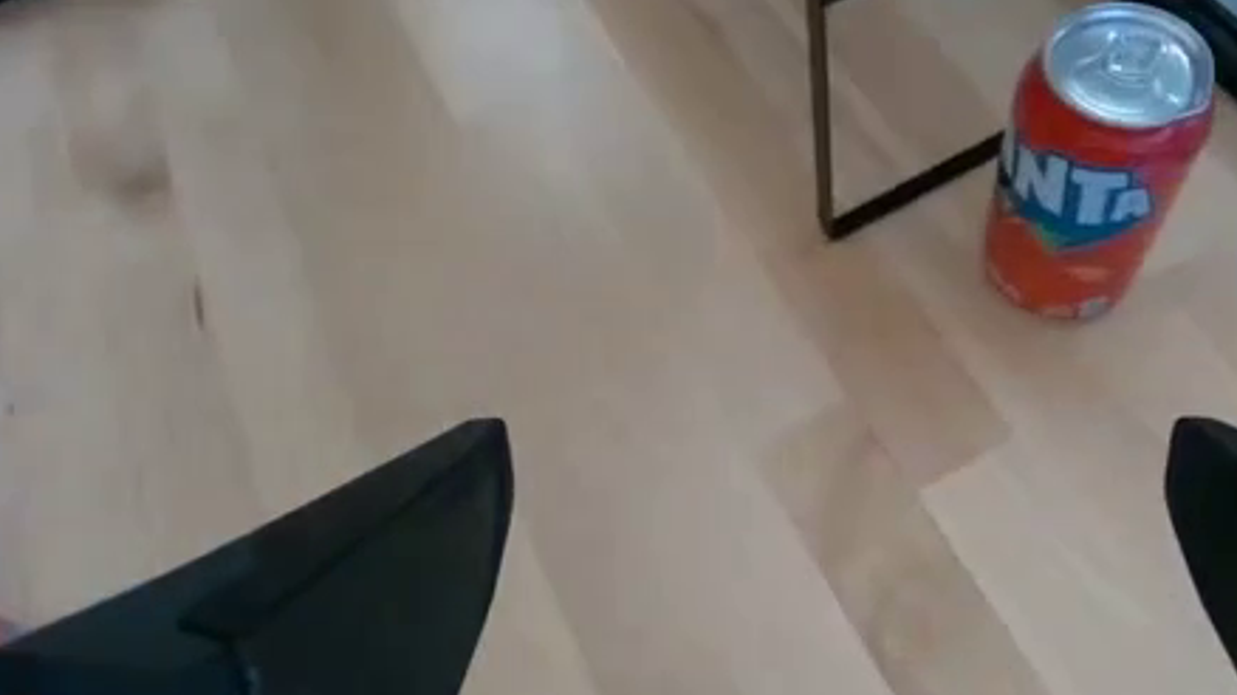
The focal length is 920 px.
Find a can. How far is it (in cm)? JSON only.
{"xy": [1108, 131], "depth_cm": 29.3}
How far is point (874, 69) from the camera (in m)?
0.47
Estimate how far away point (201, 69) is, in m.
0.51
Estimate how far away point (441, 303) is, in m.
0.42
